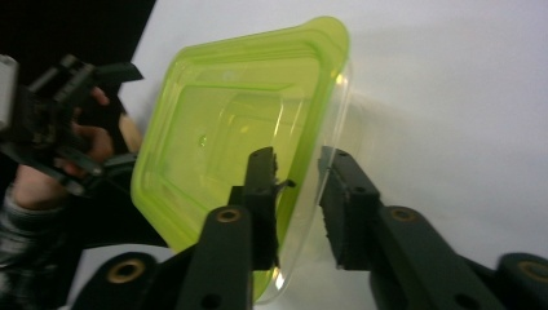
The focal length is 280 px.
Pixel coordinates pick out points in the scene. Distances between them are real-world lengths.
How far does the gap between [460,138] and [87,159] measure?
0.284m

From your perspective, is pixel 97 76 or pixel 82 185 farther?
pixel 97 76

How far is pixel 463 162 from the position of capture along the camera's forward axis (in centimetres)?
10.4

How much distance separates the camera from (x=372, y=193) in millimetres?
72

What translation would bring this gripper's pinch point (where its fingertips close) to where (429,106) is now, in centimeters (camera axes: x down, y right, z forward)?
(-2.9, 5.6, 0.4)

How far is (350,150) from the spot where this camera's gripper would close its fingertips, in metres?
0.041

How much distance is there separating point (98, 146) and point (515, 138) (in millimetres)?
317

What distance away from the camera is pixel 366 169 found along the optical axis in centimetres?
13.1

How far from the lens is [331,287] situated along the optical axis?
5.20 inches

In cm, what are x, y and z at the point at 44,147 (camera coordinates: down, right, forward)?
(-0.7, -20.4, 24.9)

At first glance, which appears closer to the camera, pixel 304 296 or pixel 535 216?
pixel 535 216

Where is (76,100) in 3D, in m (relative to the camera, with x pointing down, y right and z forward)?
(-0.054, -0.189, 0.269)

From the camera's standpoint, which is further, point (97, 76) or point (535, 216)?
point (97, 76)

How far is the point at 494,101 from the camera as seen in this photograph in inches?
3.97

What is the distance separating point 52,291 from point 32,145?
265 millimetres

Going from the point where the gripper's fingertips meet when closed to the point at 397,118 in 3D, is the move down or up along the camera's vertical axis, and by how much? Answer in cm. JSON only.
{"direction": "up", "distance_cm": 2.5}

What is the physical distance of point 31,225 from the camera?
12.77 inches

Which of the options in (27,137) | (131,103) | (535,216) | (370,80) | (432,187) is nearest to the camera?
(535,216)

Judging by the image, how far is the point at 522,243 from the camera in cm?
8.8

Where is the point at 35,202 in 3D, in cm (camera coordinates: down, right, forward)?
(5.1, -25.9, 30.3)

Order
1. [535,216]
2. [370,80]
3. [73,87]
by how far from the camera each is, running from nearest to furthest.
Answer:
[535,216] → [370,80] → [73,87]

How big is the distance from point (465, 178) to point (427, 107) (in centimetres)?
3.3

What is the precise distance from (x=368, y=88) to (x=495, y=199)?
2.80 inches

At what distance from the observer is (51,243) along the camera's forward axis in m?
0.354

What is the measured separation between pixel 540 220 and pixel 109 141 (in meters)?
0.330

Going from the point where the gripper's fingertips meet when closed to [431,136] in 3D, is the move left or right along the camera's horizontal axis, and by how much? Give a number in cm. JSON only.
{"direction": "right", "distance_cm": 5.5}

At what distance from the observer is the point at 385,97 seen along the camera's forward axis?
13.2cm
